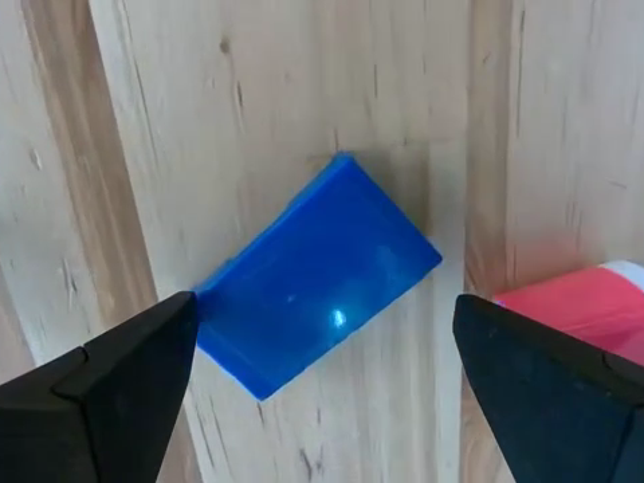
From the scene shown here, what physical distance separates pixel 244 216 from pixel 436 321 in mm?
64

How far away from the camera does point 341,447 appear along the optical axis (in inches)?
5.71

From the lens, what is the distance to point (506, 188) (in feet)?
0.389

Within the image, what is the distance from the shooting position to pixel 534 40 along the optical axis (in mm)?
107

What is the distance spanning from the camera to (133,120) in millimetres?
106

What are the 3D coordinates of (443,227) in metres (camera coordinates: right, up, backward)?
(0.033, 0.004, -0.121)

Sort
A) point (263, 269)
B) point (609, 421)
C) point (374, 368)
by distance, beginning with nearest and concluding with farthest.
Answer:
point (609, 421)
point (263, 269)
point (374, 368)

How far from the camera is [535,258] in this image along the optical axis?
0.126m

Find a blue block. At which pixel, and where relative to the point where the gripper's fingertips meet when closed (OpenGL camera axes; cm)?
(315, 274), offset (-0.2, 1.2, 0.6)

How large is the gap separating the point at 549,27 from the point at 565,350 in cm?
7.6

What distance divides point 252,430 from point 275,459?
1.5 centimetres

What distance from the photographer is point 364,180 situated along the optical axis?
0.100m

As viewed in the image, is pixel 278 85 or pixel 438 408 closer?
pixel 278 85

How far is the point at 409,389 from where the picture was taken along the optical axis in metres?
0.139

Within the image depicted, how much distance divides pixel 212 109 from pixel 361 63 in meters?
0.038

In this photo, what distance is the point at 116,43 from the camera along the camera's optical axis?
10.0cm

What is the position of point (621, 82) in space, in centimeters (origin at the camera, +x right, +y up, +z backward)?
(7.3, 3.9, -11.1)

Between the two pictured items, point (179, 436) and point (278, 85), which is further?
point (179, 436)
